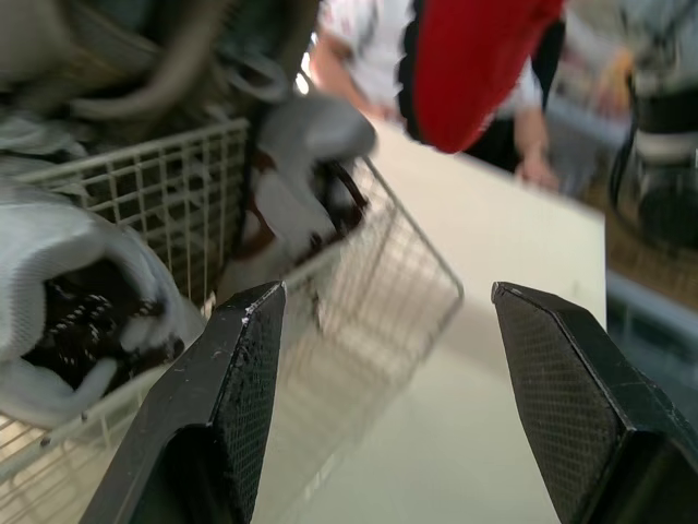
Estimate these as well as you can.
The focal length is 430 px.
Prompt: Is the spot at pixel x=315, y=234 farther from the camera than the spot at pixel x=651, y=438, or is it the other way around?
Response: the spot at pixel x=315, y=234

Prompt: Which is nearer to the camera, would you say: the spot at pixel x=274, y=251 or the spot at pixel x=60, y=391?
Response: the spot at pixel x=60, y=391

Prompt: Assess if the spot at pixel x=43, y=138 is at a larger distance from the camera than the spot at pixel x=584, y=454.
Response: yes

